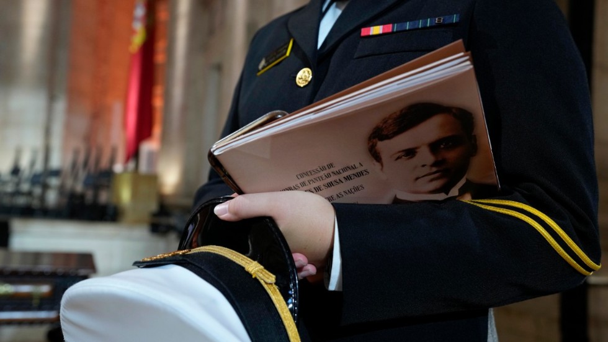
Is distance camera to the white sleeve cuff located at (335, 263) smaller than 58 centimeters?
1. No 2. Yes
1
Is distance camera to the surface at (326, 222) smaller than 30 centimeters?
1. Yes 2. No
2
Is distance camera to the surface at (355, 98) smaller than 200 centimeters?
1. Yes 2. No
1
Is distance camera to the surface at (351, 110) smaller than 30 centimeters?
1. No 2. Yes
1
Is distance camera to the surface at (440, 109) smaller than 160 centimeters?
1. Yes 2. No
1
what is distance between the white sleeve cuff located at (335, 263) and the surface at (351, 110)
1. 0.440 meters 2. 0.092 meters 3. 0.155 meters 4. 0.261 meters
3
